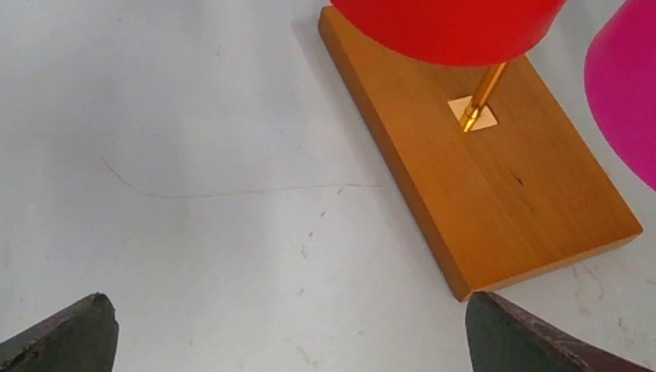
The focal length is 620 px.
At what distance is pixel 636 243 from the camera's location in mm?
383

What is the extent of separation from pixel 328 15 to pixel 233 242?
0.169 metres

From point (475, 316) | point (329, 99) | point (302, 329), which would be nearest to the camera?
point (475, 316)

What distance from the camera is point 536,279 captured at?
35.7 centimetres

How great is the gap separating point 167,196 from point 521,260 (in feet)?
0.655

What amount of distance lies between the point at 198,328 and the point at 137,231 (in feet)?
0.214

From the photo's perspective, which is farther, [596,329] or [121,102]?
[121,102]

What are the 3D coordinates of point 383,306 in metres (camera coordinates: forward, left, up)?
(0.333, -0.030, -0.066)

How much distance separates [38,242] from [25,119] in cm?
8.2

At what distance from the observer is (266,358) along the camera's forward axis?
0.307 m

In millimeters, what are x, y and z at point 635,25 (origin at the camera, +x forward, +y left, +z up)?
(179, -85, 44)

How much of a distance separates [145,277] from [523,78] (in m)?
0.268

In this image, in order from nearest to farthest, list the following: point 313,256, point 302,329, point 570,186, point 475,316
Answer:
point 475,316 → point 302,329 → point 313,256 → point 570,186

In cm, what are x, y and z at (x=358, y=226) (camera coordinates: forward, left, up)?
(35.6, -1.7, -2.4)

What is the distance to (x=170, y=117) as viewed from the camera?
14.75 inches

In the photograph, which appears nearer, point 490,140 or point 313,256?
point 313,256

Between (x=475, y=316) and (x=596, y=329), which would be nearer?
(x=475, y=316)

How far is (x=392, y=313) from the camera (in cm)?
33.1

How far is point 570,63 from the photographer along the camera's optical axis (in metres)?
0.456

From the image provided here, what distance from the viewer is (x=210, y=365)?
29.9 centimetres

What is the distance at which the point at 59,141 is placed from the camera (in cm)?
35.3

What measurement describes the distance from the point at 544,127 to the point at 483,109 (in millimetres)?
40

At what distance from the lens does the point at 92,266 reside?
316mm
